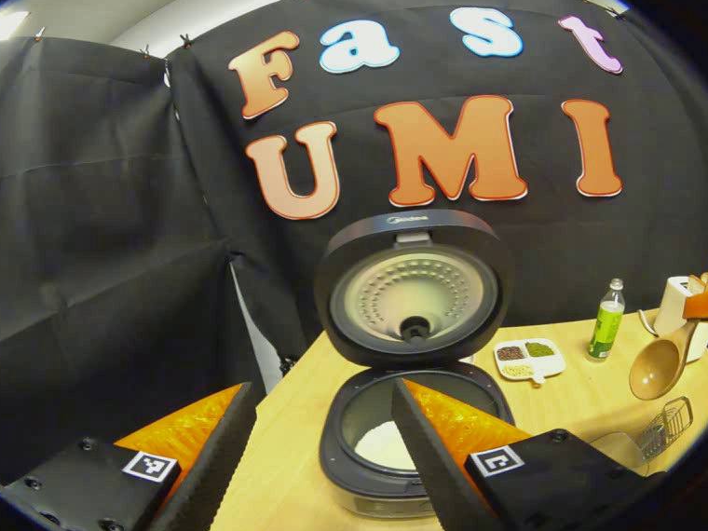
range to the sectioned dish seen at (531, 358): 550 millimeters
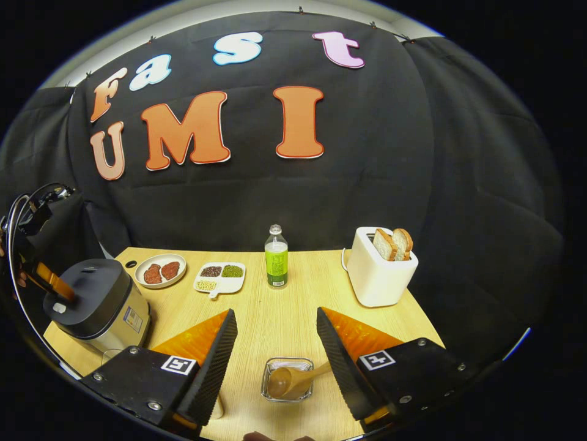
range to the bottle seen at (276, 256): 491 millimeters
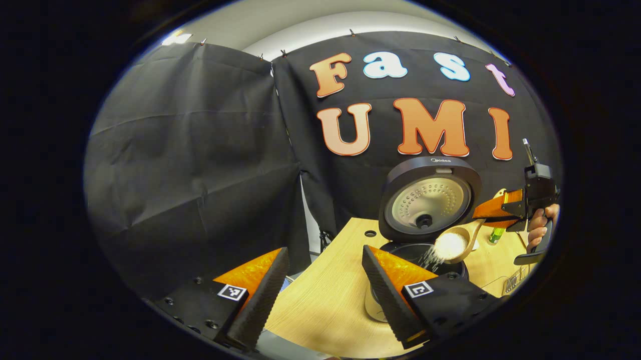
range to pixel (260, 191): 758 millimeters
